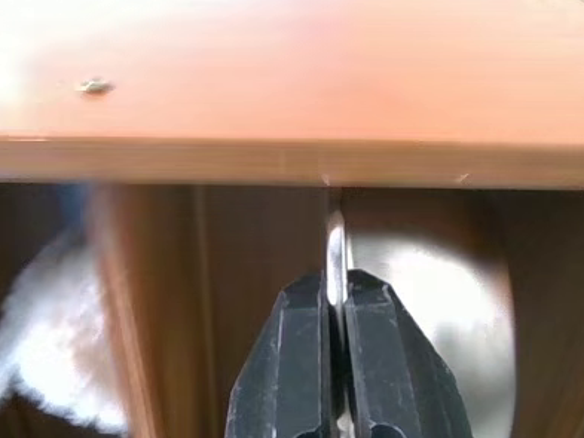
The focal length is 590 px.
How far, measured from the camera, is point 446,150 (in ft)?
0.37

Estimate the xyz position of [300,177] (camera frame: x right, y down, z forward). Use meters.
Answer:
(0.002, -0.008, 0.113)

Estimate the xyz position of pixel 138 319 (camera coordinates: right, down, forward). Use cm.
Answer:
(-4.7, 3.2, 18.0)

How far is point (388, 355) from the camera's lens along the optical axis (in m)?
0.08

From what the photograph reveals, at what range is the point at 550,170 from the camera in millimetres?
121

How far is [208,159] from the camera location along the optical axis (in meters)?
0.11

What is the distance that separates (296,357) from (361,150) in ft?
0.15

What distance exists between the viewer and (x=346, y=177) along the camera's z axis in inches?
4.37

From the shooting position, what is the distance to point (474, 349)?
135mm

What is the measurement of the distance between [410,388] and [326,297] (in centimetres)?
3.3

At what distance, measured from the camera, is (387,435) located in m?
0.07

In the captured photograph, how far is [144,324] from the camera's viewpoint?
0.18 metres

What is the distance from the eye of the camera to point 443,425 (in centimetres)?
7.3

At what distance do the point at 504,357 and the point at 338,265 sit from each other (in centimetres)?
5.1

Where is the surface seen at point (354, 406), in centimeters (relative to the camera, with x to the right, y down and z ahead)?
(0.9, 2.5, 7.8)
